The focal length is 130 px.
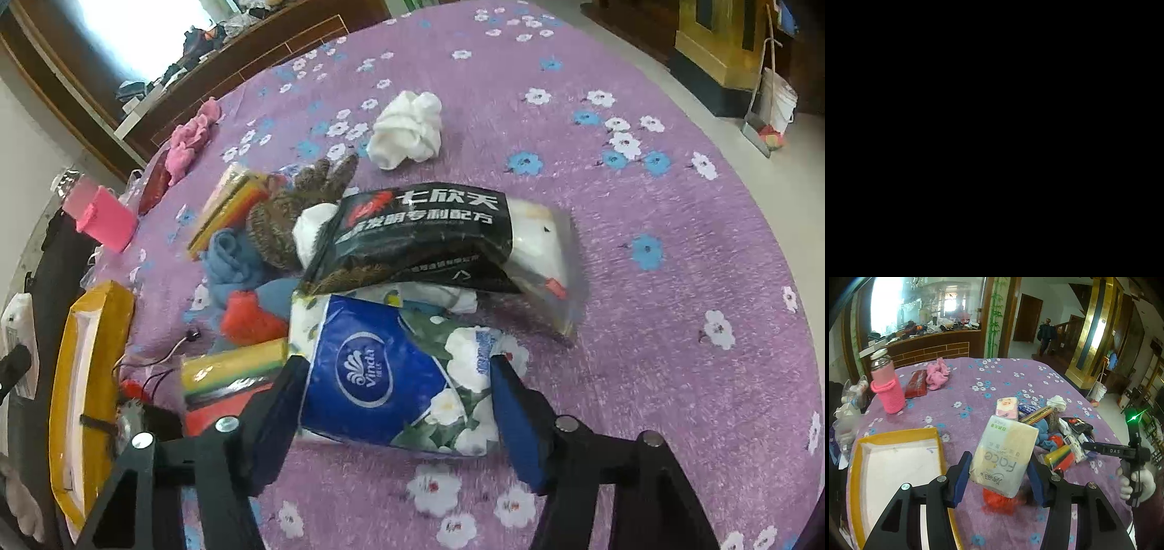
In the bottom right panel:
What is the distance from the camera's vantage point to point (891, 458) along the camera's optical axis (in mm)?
190

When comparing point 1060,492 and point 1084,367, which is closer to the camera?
point 1060,492

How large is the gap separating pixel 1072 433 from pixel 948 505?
0.29m

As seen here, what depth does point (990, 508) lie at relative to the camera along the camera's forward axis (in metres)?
0.17

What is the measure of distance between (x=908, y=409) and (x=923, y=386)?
0.09 meters

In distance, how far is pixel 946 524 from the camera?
4.3cm

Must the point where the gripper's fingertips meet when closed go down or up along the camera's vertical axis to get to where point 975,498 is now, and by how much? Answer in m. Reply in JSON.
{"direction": "down", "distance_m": 0.091}

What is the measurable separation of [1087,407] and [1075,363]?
213.1cm

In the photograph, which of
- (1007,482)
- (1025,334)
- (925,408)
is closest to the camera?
(1007,482)

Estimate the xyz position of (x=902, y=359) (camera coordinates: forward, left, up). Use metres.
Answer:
(0.759, 0.785, 0.507)

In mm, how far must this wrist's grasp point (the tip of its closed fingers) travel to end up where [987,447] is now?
27

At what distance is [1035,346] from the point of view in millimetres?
3847

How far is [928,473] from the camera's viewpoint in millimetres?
193

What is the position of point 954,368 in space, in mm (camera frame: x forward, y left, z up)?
(458, 169, 203)

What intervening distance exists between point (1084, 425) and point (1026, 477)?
0.618 ft

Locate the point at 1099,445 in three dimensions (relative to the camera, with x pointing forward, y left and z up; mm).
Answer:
(213, -215, -52)

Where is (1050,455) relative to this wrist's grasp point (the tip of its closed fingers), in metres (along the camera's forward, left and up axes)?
(0.098, -0.099, -0.031)

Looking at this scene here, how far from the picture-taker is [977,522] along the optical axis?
15.5cm

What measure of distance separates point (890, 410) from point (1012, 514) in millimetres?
370

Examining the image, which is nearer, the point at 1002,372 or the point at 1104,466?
the point at 1104,466

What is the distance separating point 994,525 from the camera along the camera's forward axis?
0.16 metres

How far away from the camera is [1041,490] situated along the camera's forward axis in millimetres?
70

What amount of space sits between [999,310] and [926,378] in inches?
35.78

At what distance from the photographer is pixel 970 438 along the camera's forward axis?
26.4cm

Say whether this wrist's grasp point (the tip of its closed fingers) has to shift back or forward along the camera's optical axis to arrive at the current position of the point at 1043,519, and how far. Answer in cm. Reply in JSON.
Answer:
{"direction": "forward", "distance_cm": 3.6}

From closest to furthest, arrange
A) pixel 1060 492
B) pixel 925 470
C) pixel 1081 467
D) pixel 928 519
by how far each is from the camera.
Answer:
pixel 928 519 < pixel 1060 492 < pixel 925 470 < pixel 1081 467

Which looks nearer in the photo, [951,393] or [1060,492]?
[1060,492]
